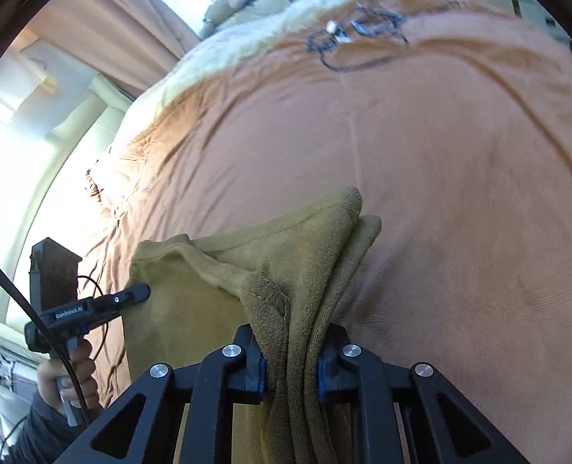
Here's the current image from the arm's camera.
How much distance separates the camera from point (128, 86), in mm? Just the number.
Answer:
1042
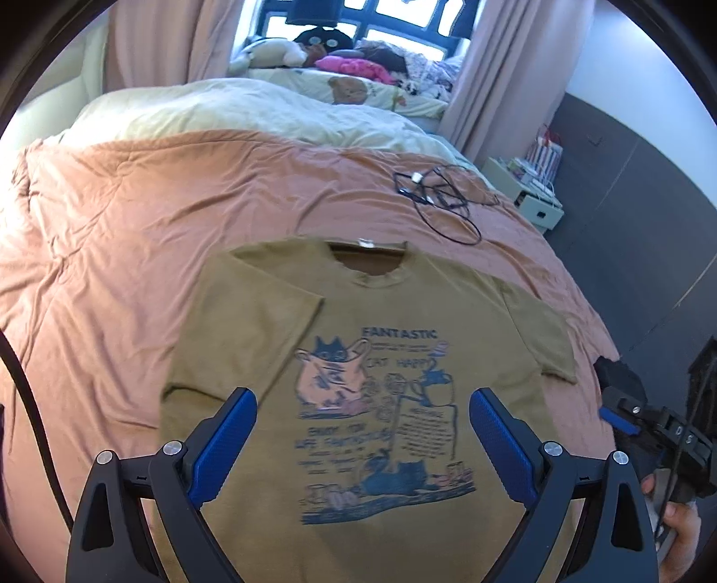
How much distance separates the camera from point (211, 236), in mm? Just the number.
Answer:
416
